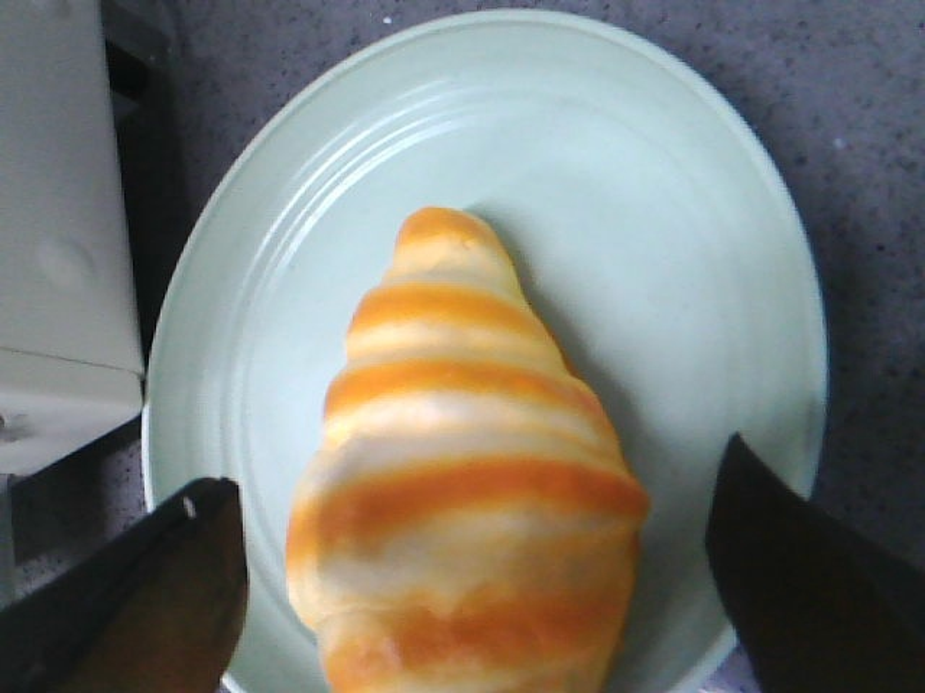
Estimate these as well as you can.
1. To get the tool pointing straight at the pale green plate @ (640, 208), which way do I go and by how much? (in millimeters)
44 mm to the right, 35 mm up.
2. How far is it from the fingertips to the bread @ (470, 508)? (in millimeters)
About 11 mm.
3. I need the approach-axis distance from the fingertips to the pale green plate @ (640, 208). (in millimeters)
About 87 mm.
